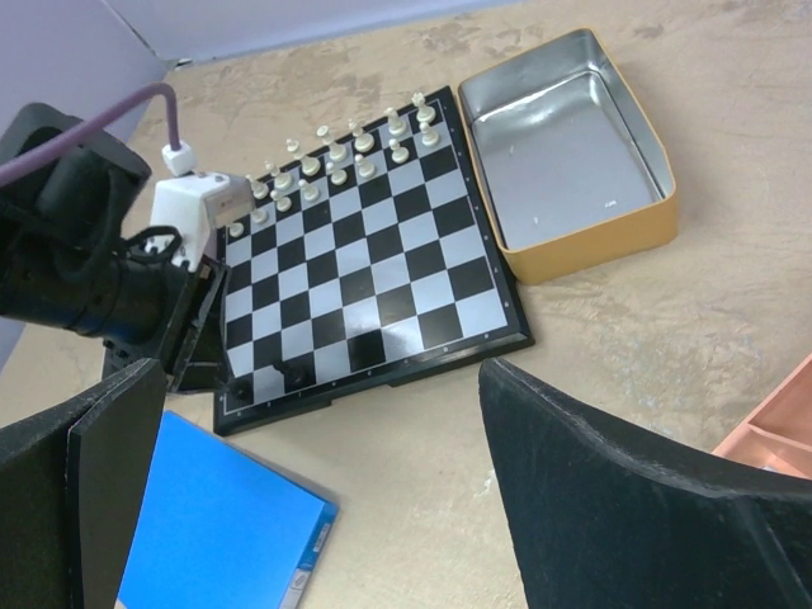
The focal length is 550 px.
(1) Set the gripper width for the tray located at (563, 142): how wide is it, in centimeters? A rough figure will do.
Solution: Around 13 centimeters, I'd say.
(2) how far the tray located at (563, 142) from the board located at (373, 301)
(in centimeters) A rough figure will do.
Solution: It's about 21 centimeters.
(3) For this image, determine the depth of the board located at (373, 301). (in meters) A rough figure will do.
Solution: The depth is 0.46 meters.
